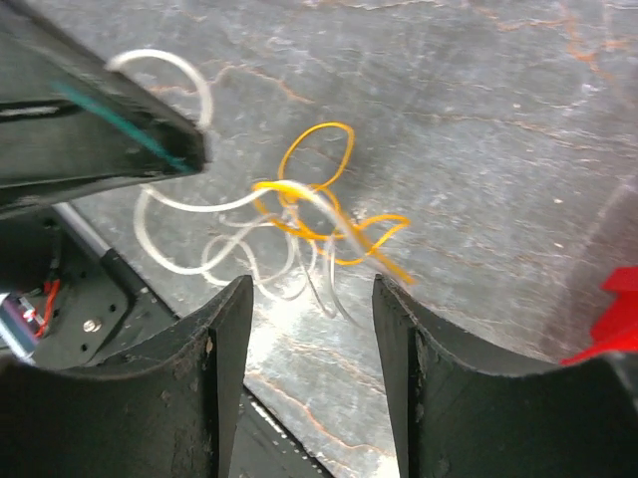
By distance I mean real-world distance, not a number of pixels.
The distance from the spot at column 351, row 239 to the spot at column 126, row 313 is 181mm.
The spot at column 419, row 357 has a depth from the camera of 87mm.
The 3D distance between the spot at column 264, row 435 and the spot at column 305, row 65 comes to 259mm.
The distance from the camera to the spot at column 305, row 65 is 278mm.
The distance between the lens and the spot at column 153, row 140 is 104mm.
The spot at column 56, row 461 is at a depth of 42mm.
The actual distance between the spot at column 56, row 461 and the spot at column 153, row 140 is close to 82mm.
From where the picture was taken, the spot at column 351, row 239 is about 256mm away.
